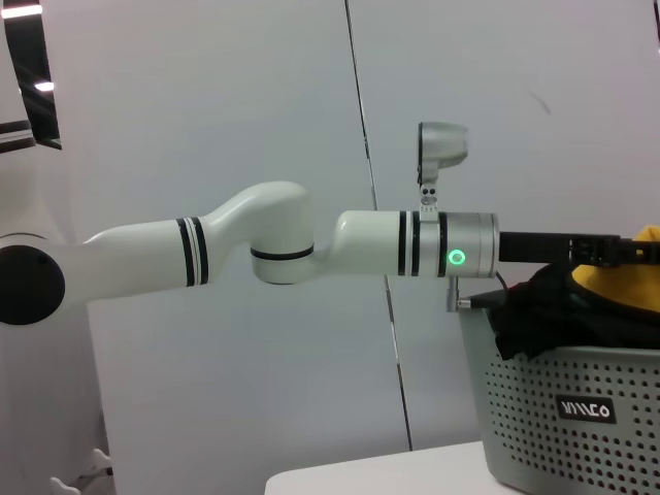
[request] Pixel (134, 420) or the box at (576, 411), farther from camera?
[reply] Pixel (134, 420).
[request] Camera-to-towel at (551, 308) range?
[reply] Around 56.1 cm.
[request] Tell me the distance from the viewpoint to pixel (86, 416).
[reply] Around 216.8 cm.
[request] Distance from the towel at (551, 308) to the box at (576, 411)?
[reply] Around 9.0 cm.
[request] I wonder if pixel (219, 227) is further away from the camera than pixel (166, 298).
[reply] Nope.
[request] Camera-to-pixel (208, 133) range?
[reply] Around 82.2 cm.
